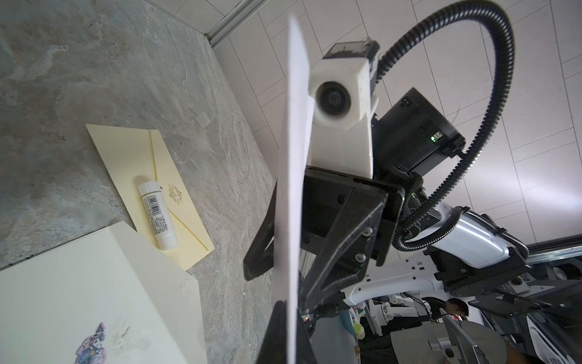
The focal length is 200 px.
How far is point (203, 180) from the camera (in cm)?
41.7
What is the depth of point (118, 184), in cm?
27.1
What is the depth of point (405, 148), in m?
0.186
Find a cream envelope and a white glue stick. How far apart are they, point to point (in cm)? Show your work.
Cream envelope: at (126, 148), depth ≈ 29.7 cm
White glue stick: at (156, 217), depth ≈ 28.4 cm
Gap across the image ≈ 10.7 cm
Depth gap = 29.7 - 28.4 = 1.3 cm
Straight-line distance = sqrt(gap across the image^2 + depth gap^2) = sqrt(10.7^2 + 1.3^2) = 10.8 cm
